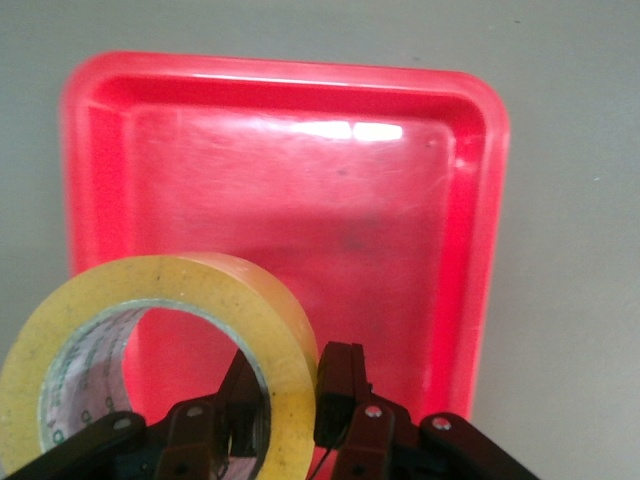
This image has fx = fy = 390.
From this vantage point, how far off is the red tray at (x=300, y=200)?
The depth is 25.9 centimetres.
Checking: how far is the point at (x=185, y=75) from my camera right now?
The point at (x=185, y=75) sits about 22.2 centimetres away.
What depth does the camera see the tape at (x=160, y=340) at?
About 27.7 centimetres.
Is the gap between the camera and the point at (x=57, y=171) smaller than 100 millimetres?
nope
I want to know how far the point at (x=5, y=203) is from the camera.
Roughly 25.7 centimetres from the viewpoint.
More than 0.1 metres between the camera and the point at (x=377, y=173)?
yep
